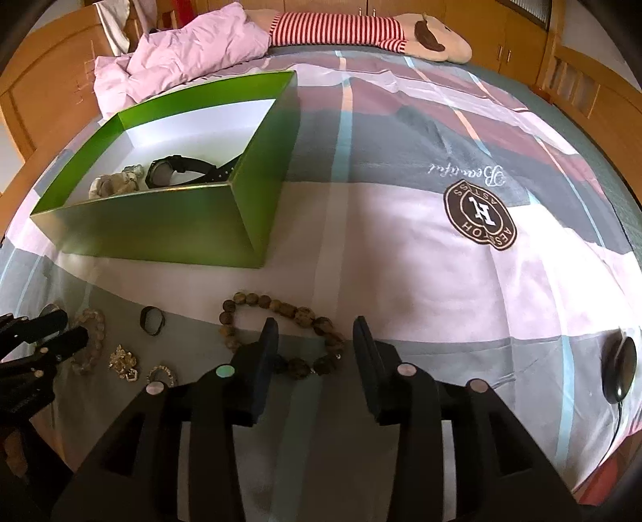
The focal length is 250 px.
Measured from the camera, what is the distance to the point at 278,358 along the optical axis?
12.8 cm

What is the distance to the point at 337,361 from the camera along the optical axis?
128mm

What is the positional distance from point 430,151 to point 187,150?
28.5cm

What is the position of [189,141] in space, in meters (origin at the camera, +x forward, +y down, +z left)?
(0.263, -0.157, 0.167)

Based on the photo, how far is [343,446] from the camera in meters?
0.103

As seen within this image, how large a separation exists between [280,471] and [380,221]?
0.178 meters

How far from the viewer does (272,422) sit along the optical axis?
0.111m

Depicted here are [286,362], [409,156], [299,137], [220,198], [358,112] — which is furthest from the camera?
[358,112]

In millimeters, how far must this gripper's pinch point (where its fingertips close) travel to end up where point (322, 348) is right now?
13

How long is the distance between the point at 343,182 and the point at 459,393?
0.181m

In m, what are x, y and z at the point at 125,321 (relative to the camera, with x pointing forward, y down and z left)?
(0.140, 0.045, 0.143)

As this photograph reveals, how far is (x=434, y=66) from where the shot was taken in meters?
0.479

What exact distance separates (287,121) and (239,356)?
192mm

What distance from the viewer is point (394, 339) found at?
0.134 meters

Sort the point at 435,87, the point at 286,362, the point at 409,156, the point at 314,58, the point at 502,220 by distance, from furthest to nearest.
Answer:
the point at 314,58 → the point at 435,87 → the point at 409,156 → the point at 502,220 → the point at 286,362

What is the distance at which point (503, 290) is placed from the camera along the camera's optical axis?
0.475ft

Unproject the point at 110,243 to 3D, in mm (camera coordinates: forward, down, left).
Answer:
(147, -14, 166)

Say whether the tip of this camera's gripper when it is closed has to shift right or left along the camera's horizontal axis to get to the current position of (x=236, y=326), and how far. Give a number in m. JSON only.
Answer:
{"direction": "left", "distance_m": 0.050}

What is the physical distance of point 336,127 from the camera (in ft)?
0.849

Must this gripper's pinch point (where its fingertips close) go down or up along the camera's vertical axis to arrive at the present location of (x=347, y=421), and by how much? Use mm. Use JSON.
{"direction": "down", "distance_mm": 48}

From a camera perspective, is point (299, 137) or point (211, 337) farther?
point (299, 137)

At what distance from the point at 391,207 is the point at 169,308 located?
0.182 meters

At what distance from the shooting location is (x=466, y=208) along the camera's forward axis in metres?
0.187

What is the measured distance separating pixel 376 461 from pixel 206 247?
0.160 meters

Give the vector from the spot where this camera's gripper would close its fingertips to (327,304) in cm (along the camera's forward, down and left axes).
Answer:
(1.8, -1.1, -0.5)

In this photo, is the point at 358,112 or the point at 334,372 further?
the point at 358,112

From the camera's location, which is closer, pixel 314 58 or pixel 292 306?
pixel 292 306
